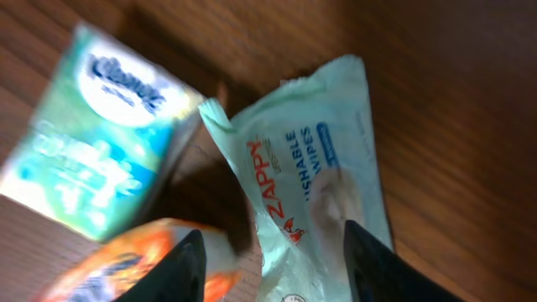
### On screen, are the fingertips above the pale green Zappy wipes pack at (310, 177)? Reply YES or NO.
NO

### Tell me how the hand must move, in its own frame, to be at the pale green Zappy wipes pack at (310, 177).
1.7 cm to the right, 2.0 cm up, 1.6 cm forward

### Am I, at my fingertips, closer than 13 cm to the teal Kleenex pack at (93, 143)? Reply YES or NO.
YES

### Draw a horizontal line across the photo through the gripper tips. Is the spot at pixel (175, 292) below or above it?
below

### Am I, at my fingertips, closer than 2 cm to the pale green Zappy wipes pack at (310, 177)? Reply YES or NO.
NO

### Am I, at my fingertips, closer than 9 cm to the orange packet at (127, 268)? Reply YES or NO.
YES

